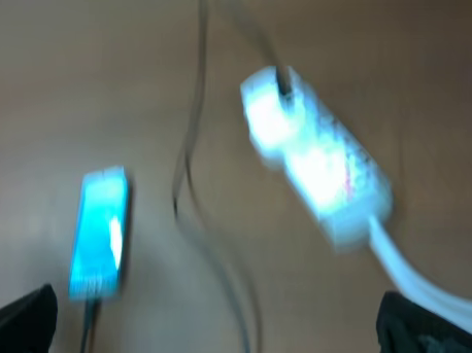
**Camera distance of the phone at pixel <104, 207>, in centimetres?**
41.7 centimetres

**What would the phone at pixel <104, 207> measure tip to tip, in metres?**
0.171 metres

